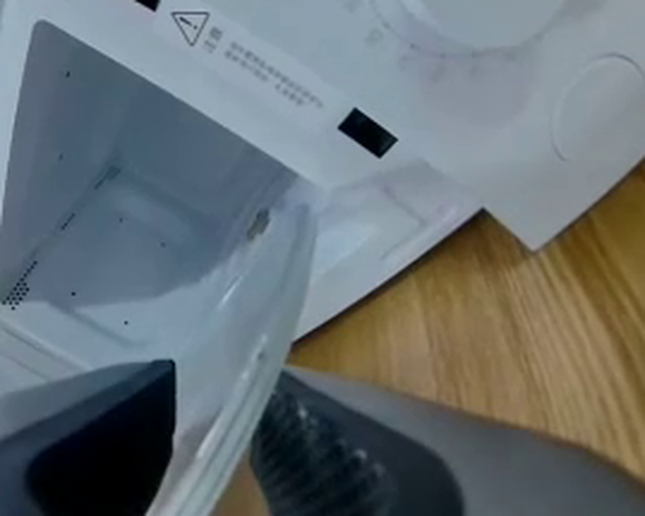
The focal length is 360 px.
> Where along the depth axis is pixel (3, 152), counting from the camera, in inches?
5.2 inches.
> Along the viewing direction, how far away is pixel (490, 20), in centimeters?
7.1 centimeters.
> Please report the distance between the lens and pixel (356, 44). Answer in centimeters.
8.4 centimeters.
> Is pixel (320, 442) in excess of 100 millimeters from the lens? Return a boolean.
False
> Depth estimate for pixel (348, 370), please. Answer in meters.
0.216 meters.
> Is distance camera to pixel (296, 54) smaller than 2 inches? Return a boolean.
False
